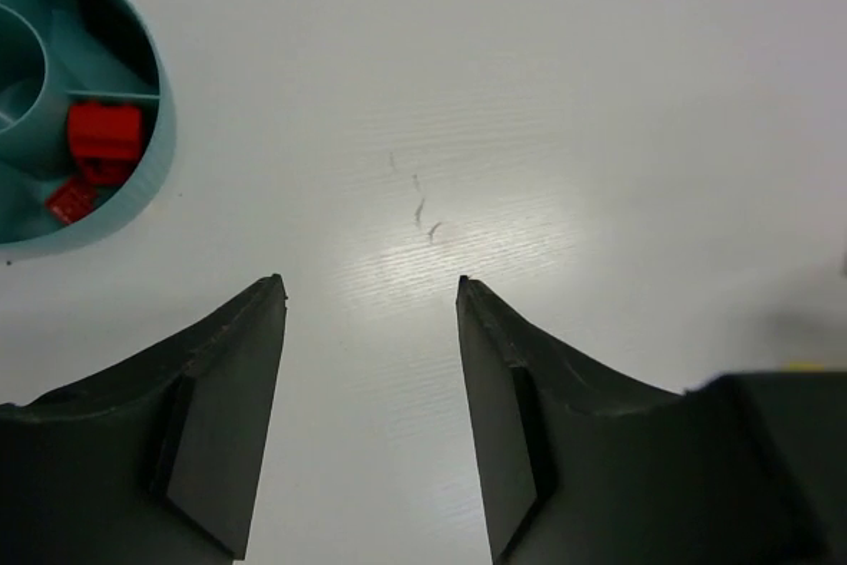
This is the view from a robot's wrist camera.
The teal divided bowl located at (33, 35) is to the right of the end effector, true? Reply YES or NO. NO.
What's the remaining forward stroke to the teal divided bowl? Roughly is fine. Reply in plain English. Estimated 14 cm.
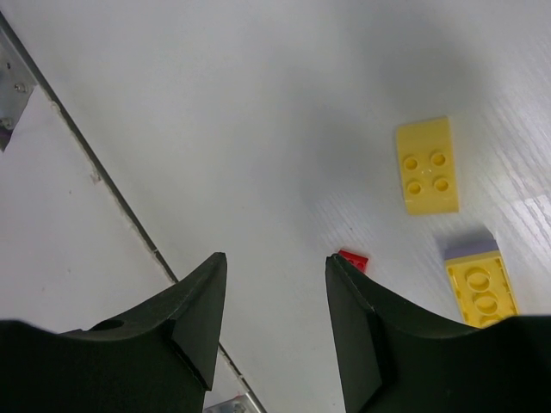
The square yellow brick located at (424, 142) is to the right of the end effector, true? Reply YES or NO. YES.
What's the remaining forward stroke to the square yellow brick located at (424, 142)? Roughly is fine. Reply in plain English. Estimated 9 cm.
